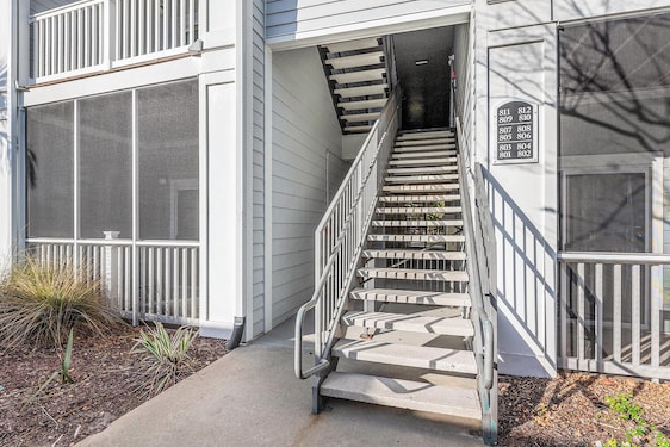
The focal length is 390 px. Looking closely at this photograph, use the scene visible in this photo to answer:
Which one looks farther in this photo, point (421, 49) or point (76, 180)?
point (421, 49)

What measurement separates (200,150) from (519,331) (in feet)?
11.9

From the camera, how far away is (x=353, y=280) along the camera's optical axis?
12.0 feet

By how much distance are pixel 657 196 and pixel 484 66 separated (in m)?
1.89

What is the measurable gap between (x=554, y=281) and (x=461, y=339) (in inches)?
45.5

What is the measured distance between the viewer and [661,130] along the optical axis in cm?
327

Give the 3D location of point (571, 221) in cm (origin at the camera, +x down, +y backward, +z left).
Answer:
(-2, -337, -201)

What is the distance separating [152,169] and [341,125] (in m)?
4.00

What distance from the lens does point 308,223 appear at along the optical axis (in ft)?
19.0

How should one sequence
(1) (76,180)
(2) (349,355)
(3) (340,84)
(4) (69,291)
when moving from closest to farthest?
(2) (349,355) → (4) (69,291) → (1) (76,180) → (3) (340,84)

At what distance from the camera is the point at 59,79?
5.13m

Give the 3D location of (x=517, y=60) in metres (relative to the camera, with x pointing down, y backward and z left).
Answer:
(-1.40, -3.42, -1.57)

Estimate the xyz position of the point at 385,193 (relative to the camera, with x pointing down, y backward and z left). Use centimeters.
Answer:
(-42, -549, -71)

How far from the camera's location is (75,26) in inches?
210

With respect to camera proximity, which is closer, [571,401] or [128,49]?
[571,401]

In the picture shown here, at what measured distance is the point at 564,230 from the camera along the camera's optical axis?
3.37m

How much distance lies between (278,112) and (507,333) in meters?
3.52

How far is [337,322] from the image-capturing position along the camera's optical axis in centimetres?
313

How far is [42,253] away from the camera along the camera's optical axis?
520 cm

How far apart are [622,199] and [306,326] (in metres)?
3.39

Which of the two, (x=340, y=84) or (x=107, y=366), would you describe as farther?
(x=340, y=84)

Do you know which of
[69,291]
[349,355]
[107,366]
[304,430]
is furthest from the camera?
[69,291]

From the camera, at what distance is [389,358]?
278 centimetres
